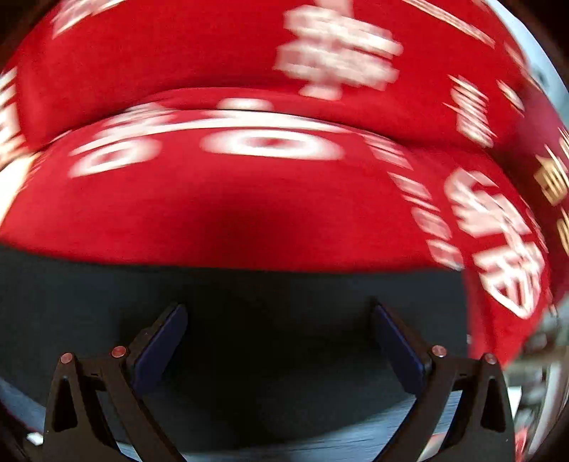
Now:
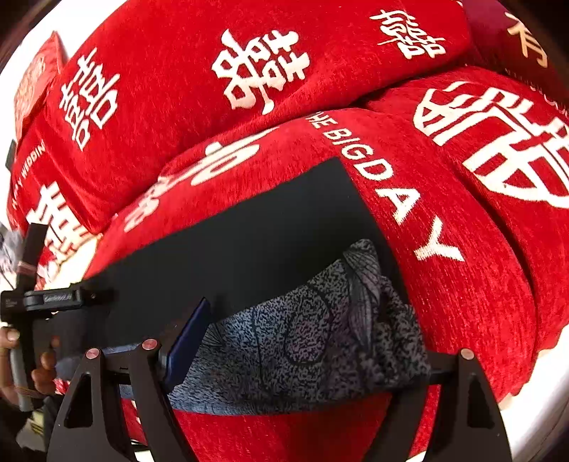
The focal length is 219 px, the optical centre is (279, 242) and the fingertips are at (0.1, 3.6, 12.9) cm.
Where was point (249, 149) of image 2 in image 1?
[309, 144]
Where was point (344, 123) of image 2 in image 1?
[418, 177]
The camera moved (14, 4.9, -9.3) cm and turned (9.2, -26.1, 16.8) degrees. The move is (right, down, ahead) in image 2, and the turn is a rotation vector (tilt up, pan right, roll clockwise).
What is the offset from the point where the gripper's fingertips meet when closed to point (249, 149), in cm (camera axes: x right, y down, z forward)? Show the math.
In image 1: (309, 144)
Lens distortion: small
With the camera's turn undone = (309, 144) rotated by (-9.2, 26.1, -16.8) degrees = (388, 153)
Parallax in x = 388 - 249 = 139 px
Pixels from centre = 388 - 279 = 109 px
Depth = (focal length · move right - pixels from centre · move ahead) / parallax = (219 · 14 - 109 · (-9.3)) / 139 = (3066 - (-1013.7)) / 139 = 4079.7 / 139 = 29.4 cm
Right of the camera ≈ -4.3 cm
Down from the camera ≈ -13.5 cm
From the fingertips = (right, down, depth) - fingertips = (-4.3, -13.5, 29.4) - (0.1, 3.6, 12.9) = (-4.4, -17.1, 16.5) cm
Is that point where the fingertips would close? no
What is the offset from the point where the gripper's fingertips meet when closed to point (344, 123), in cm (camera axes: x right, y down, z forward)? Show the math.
In image 1: (418, 177)
Lens distortion: significant, but it mostly cancels in the depth
With the camera's turn undone = (418, 177) rotated by (-9.2, 26.1, -16.8) degrees = (573, 118)
Parallax in x = 573 - 344 = 229 px
Pixels from centre = 573 - 279 = 294 px
Depth = (focal length · move right - pixels from centre · move ahead) / parallax = (219 · 14 - 294 · (-9.3)) / 229 = (3066 - (-2734.2)) / 229 = 5800.2 / 229 = 25.3 cm
Right of the camera ≈ 8.7 cm
Down from the camera ≈ -16.0 cm
From the fingertips = (right, down, depth) - fingertips = (8.7, -16.0, 25.3) - (0.1, 3.6, 12.9) = (8.6, -19.6, 12.4) cm
Is that point where the fingertips would close? no
